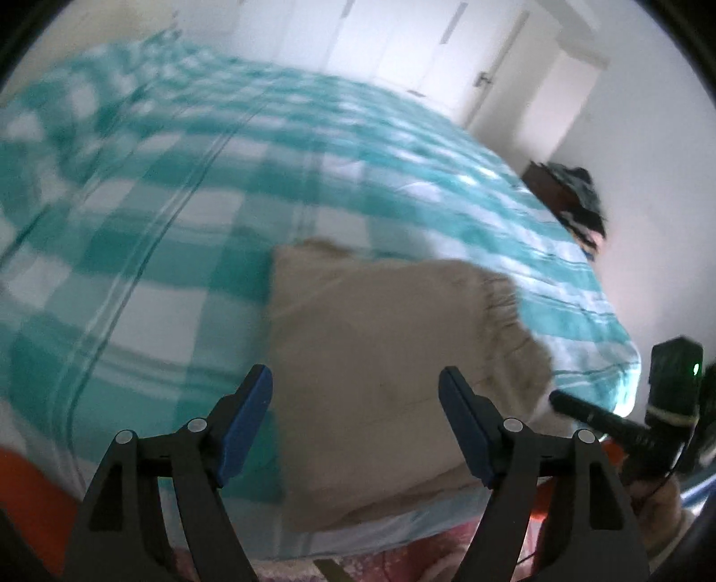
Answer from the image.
sensor-to-spot at <526, 153> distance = 227.5 cm
distance from camera to the spot at <539, 142> = 206.7 cm
the spot at <489, 205> distance to camera = 61.1 cm
